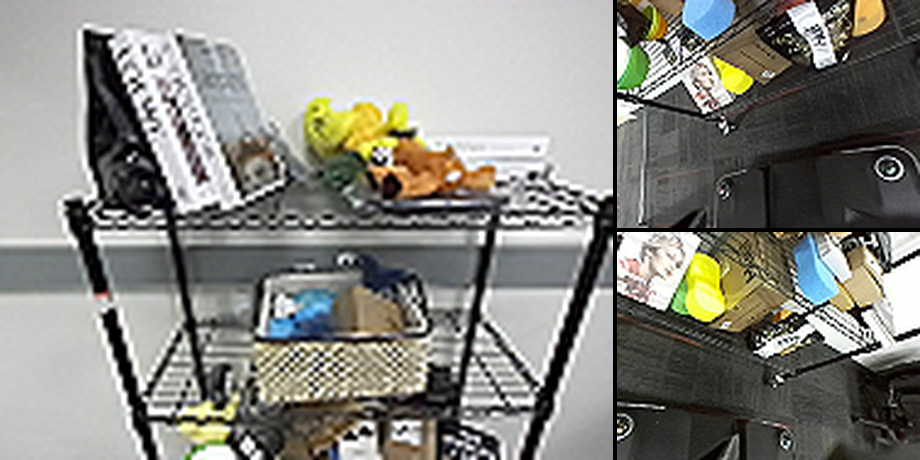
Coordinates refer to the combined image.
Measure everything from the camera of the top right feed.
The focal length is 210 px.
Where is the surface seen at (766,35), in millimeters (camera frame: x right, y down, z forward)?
(-8, -213, 578)

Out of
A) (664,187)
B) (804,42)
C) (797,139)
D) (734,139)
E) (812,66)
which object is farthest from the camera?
(664,187)

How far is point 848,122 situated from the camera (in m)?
0.884

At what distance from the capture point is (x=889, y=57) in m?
0.851

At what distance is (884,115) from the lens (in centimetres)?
82.2

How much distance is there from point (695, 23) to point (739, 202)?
0.593 meters

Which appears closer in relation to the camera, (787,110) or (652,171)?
(787,110)

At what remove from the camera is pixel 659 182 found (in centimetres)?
150.1

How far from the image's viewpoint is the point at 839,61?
0.716m

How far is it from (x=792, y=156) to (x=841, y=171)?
0.395m

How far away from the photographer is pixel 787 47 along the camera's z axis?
658 millimetres

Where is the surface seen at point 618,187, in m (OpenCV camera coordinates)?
(-1.431, 0.708, 1.847)

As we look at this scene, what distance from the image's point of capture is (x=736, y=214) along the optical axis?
73.9cm

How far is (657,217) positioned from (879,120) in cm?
153.7

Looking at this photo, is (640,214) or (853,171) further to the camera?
(640,214)

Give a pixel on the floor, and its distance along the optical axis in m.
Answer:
[836, 103], 0.924 m

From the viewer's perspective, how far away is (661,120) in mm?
1640

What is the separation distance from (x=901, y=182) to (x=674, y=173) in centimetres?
135.3
